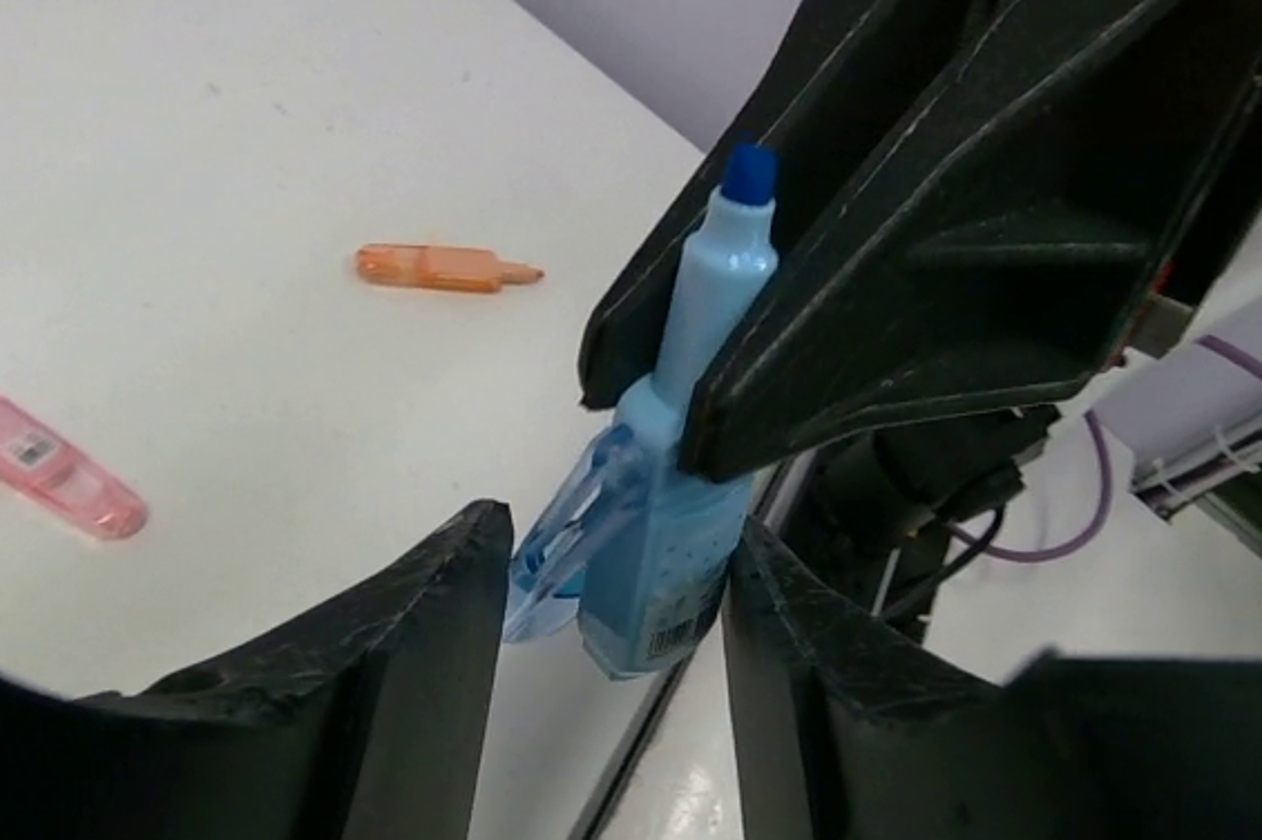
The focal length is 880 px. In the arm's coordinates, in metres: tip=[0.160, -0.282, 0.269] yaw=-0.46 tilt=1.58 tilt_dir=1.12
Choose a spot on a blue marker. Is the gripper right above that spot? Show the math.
Blue marker: pixel (653, 532)
Going straight down, the gripper lands at: (609, 528)
Error right in the image: about -0.008 m (measured in the arm's xy plane; from this camera angle, the point appears right of the landing spot)
Error up in the image: about -0.022 m
Image right, in the arm's axes = (cos(yaw), sin(yaw)) = (cos(-0.46), sin(-0.46)) = (0.896, -0.444)
Image up, in the arm's axes = (-sin(yaw), cos(yaw)) = (0.444, 0.896)
Move = error right * image right + error up * image up = -0.008 * (0.896, -0.444) + (-0.022) * (0.444, 0.896) = (-0.017, -0.016) m
Goal = tip + move = (0.160, -0.282) + (-0.017, -0.016) = (0.143, -0.298) m
Length of the move = sqrt((-0.017)^2 + (-0.016)^2) = 0.023 m
Lined up (within 0.02 m)? 0.023 >= 0.02, so no
